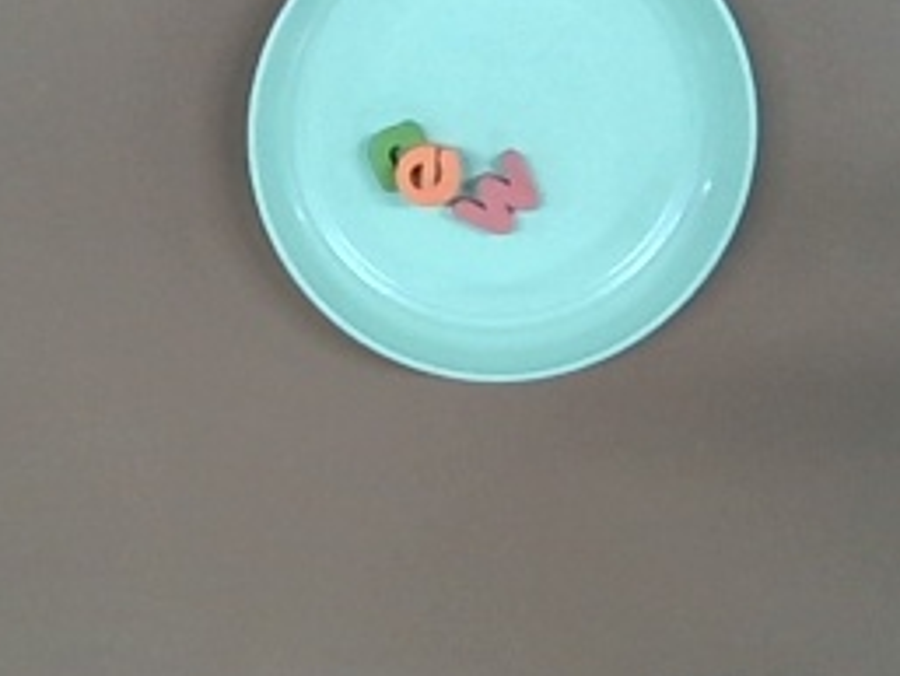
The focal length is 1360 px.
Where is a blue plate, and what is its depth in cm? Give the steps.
Position in the image: (523, 15)
Edges: (250, 131), (754, 131)
Apparent size = 754 - 250 = 504 px
Physical size ≈ 19.7 cm
Depth = focal length × physical size / apparent size = 1360 × 19.7 / 504 = 53.2 cm
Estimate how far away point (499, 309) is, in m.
0.562
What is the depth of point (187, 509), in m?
0.593
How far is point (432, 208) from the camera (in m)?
0.554
